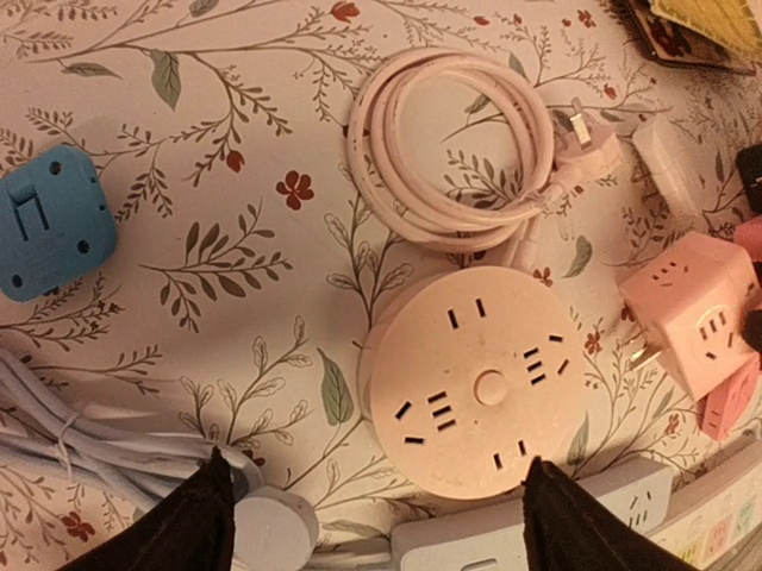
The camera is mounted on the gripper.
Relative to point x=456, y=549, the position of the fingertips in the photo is higher.
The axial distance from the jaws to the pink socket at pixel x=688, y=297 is 69 millimeters.
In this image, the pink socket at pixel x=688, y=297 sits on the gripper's right.
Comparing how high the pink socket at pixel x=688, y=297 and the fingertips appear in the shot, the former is higher.
